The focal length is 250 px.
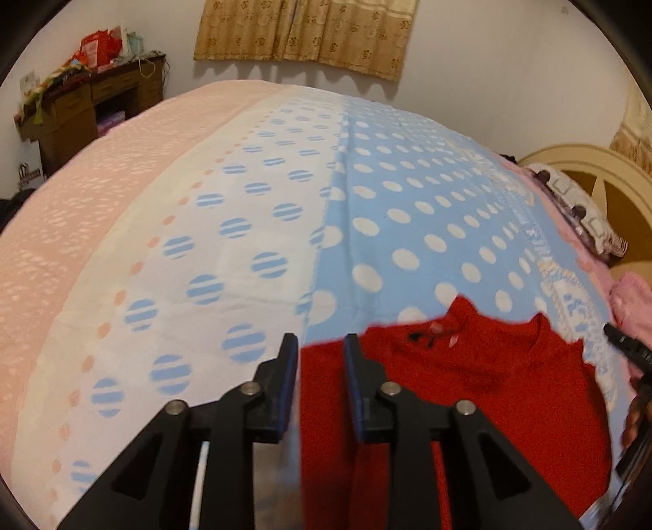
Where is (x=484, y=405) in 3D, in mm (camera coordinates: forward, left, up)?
(144, -130, -101)

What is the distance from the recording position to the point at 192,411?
68mm

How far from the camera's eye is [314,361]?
0.146m

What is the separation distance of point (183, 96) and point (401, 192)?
777 mm

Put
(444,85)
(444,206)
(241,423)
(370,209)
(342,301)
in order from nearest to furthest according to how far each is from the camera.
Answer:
(241,423) < (342,301) < (370,209) < (444,206) < (444,85)

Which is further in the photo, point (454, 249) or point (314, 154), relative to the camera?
point (314, 154)

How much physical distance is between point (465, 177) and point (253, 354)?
1.775 ft

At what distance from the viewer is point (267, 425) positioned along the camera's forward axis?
6.5 centimetres

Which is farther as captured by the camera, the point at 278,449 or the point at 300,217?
the point at 300,217

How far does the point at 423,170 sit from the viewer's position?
0.407 metres

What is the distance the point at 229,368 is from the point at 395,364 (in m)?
0.112

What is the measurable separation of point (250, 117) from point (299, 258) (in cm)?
40.4

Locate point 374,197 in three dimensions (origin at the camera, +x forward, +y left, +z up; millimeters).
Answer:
(304, -71, 103)

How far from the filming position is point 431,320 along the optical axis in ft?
0.635

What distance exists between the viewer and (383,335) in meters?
0.171

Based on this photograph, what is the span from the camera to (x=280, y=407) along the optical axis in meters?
0.073

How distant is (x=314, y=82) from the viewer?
138.6cm

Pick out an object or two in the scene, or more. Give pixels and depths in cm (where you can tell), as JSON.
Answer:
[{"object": "cluttered wooden desk", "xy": [82, 106]}, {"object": "small red knitted sweater", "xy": [489, 387], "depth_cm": 15.3}, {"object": "curtain", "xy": [306, 32]}]
